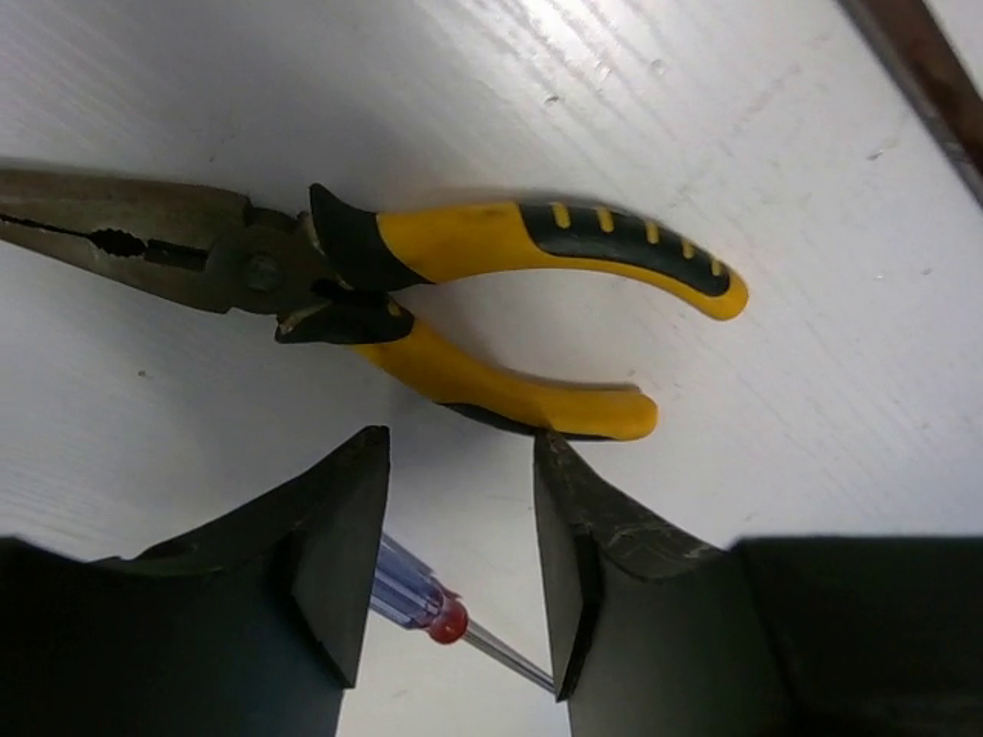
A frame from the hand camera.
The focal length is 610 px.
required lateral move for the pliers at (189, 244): Left.
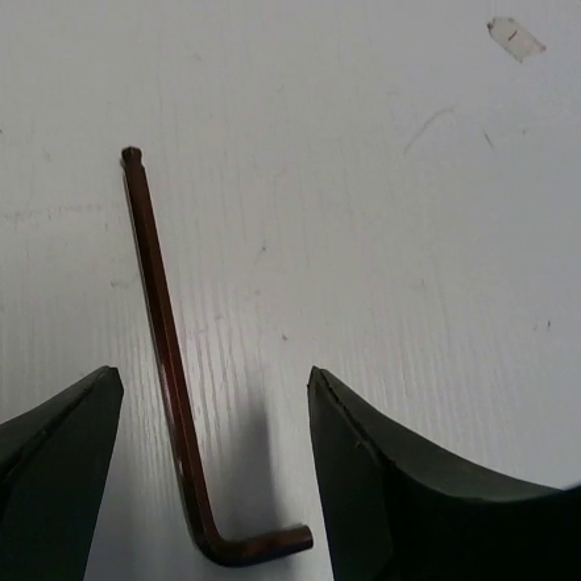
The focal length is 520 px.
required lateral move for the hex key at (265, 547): Right.
